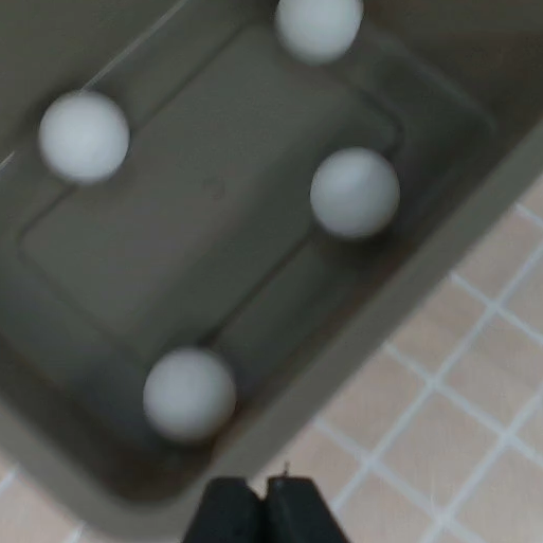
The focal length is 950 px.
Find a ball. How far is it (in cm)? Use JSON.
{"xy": [82, 131], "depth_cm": 41.7}
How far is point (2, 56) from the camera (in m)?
0.411
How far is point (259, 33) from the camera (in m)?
0.480
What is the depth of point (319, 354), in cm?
34.3
